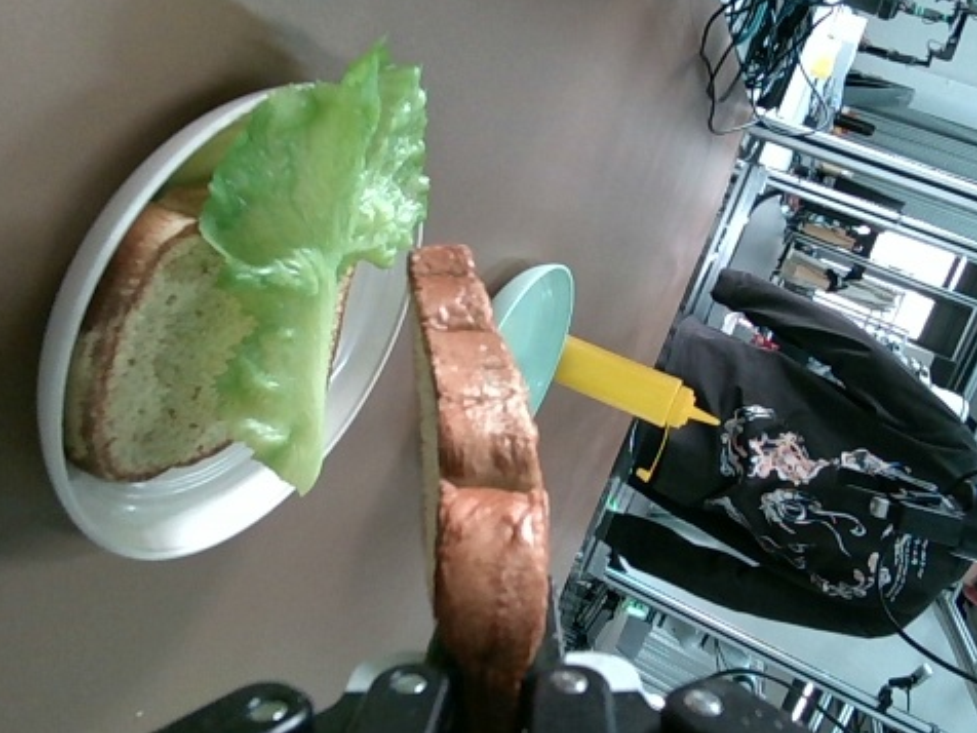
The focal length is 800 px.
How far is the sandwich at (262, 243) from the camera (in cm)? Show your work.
Physical span ≈ 15.3 cm
Edges: (170, 468), (329, 83)
Span in the image = √((329 − 170)² + (468 − 83)²) = 417 px
Distance from the camera = focal length × physical span ÷ span in the image = 800 × 15.3 ÷ 417 = 29.4 cm
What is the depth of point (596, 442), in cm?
129.9
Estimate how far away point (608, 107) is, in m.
0.68
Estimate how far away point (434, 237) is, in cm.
47.2
